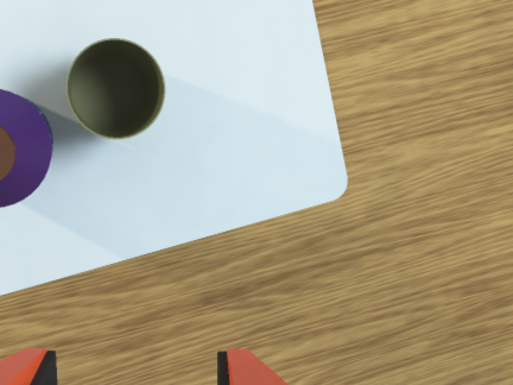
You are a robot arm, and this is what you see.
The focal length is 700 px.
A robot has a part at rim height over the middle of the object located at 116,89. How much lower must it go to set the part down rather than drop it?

70 millimetres

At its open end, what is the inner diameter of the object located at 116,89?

55 millimetres

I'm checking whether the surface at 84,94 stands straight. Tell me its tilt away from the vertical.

90 deg

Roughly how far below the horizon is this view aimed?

73 deg

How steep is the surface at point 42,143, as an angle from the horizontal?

57 deg

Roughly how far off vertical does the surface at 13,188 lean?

33 deg

